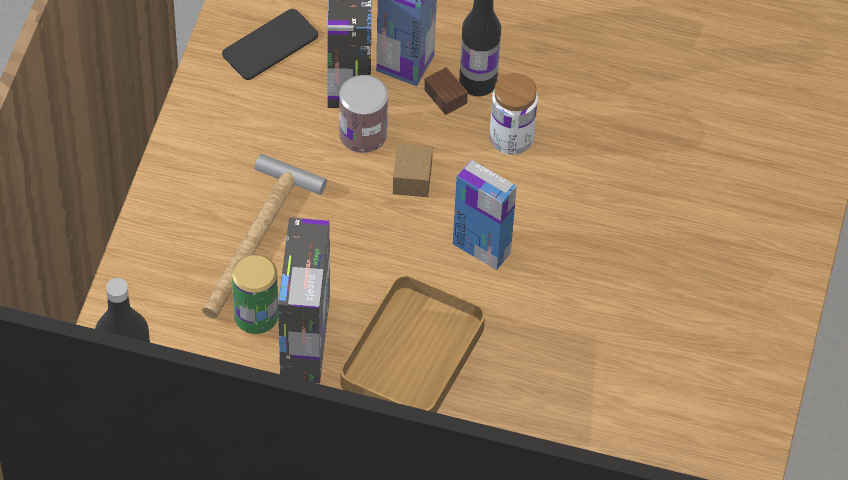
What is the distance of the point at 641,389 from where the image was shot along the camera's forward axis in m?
4.418

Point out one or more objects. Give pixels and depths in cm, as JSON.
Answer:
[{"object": "box", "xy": [347, 43], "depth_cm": 455.2}, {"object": "hammer", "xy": [263, 220], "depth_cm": 453.8}]

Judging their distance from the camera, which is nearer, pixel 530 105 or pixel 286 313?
pixel 286 313

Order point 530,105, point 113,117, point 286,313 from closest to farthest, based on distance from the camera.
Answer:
1. point 286,313
2. point 530,105
3. point 113,117

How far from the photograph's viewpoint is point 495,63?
15.282ft

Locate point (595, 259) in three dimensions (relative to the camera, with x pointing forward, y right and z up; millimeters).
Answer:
(4544, 259, -29)

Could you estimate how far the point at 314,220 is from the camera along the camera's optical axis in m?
4.321

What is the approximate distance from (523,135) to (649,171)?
20.5 centimetres

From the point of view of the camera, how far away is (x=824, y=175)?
4.641 m

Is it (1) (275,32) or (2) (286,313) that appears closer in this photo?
(2) (286,313)

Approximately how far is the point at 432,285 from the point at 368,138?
28.0 centimetres

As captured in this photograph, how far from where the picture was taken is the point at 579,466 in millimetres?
3831

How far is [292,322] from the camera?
4.276 meters

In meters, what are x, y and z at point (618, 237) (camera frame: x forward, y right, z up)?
(4.567, 0.296, 0.004)

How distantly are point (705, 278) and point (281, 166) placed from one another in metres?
0.667

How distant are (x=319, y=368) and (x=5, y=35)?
1779 millimetres

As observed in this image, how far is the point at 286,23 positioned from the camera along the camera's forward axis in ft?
15.650

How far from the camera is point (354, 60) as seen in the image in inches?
180.61
